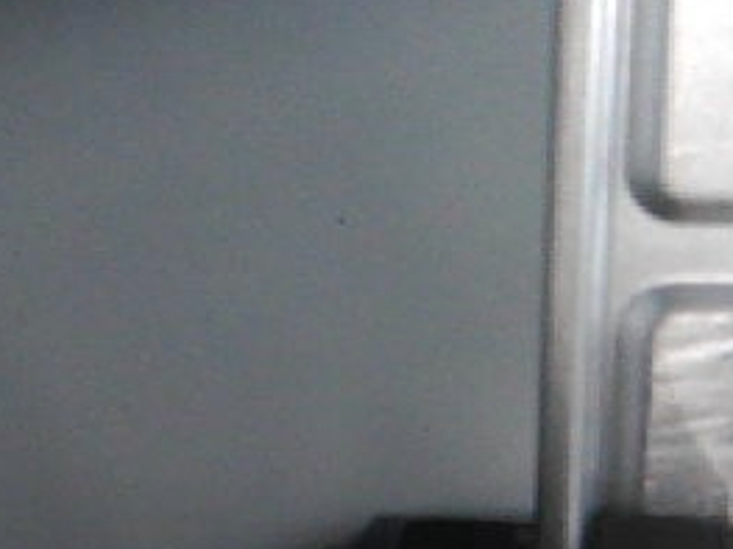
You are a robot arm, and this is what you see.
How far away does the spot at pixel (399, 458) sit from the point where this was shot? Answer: 944 mm
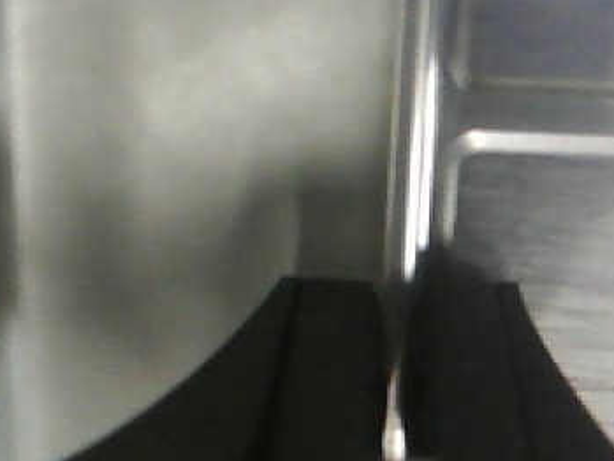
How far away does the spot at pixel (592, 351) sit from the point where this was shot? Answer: 131 mm
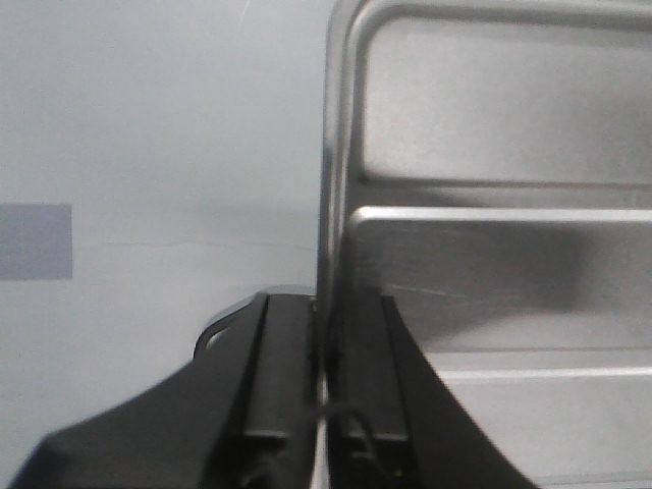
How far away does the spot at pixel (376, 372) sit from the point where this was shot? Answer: 80 mm
